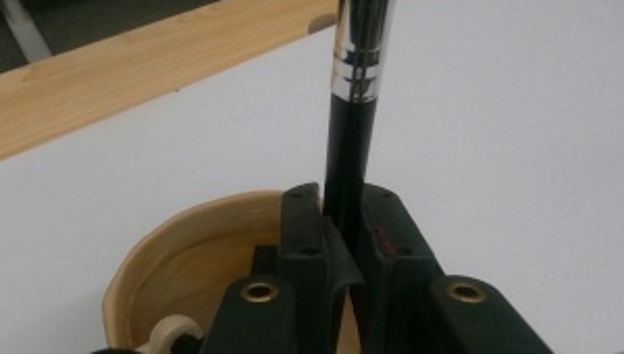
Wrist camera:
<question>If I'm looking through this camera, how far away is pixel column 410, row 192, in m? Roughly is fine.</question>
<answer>About 0.24 m.</answer>
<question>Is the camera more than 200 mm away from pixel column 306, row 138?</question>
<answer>Yes.</answer>
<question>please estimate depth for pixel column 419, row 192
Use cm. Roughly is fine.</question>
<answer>About 24 cm.</answer>
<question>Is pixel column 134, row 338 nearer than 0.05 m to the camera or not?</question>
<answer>No.</answer>
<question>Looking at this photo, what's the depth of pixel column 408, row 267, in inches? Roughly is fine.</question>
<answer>About 3 in.</answer>
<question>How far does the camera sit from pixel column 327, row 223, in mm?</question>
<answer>About 96 mm.</answer>
